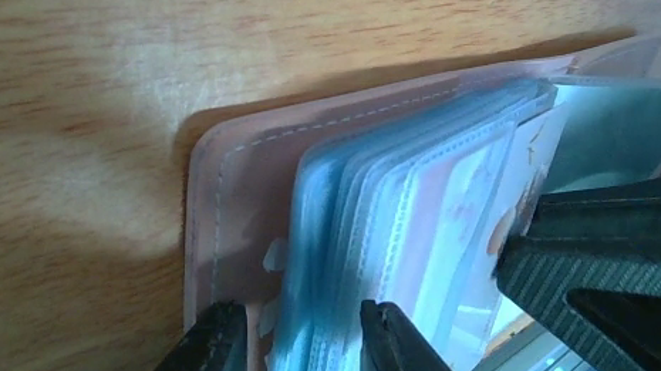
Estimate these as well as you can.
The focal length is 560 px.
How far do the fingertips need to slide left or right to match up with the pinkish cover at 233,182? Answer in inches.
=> left 0.4 inches
